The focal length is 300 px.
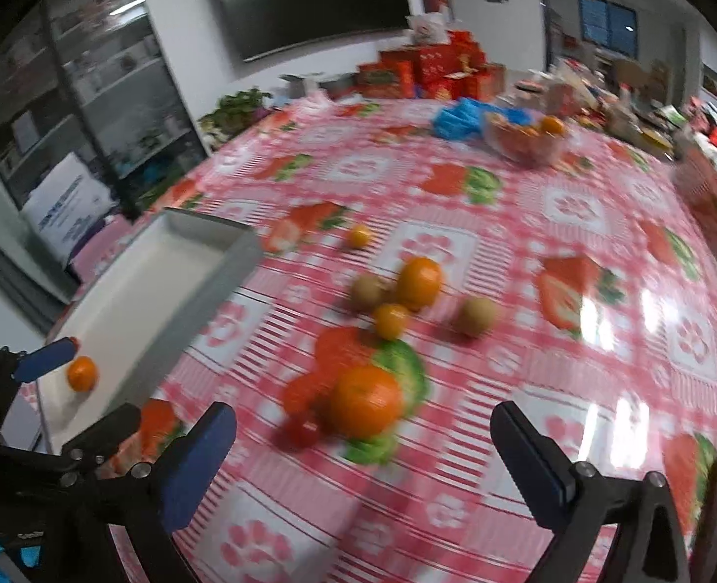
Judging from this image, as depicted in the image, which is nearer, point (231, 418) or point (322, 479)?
point (231, 418)

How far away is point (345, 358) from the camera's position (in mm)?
189

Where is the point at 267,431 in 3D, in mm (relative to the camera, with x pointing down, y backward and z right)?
(84, -165, -56)

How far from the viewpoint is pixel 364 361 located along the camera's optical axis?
0.608 feet

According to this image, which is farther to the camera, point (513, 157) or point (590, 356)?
point (513, 157)

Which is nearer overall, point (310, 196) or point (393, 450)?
point (393, 450)

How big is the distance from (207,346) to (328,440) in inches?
5.05

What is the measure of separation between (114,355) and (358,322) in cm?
25.3

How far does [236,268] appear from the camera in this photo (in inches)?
9.56

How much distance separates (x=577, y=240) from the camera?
0.715ft

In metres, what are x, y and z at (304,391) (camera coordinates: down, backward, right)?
(0.061, -0.179, -0.033)

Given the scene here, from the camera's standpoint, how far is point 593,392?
0.447 feet

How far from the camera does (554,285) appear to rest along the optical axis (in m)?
0.192

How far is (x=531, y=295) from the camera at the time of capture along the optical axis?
0.629 feet

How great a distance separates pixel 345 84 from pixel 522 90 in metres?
1.428

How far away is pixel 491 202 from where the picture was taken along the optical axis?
0.880ft

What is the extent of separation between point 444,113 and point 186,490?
0.489 meters
